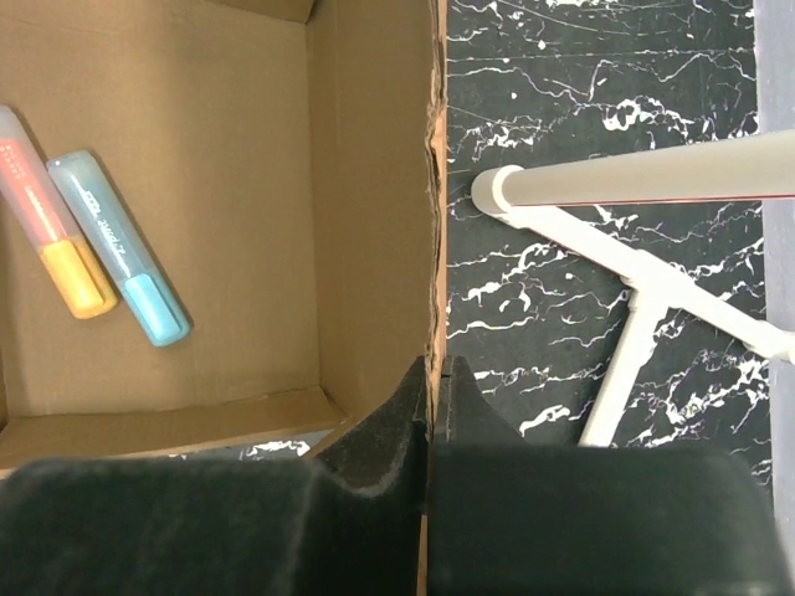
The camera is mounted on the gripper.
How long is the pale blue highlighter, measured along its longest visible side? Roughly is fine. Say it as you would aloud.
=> five inches
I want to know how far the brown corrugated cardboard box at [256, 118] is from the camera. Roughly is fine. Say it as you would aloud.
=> thirteen inches
